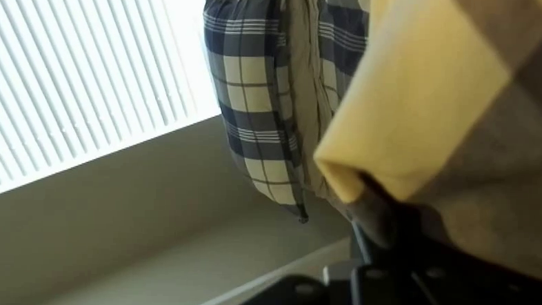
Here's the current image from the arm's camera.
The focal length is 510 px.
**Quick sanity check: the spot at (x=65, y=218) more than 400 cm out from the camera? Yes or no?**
No.

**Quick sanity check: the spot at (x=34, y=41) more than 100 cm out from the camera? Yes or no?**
Yes.

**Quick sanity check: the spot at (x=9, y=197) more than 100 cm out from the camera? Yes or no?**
Yes.

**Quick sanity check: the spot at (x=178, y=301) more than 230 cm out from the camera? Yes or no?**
No.

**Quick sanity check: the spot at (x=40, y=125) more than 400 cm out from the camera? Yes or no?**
No.

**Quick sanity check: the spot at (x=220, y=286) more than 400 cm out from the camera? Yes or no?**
No.

